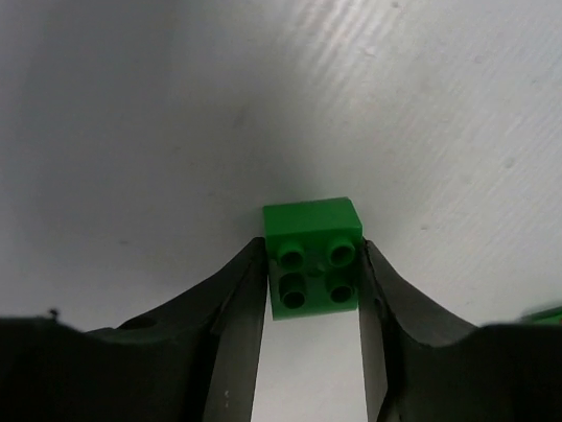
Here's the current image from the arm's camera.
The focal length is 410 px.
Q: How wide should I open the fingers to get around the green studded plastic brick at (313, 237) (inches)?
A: About 1.1 in
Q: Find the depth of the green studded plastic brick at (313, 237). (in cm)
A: About 13.3 cm
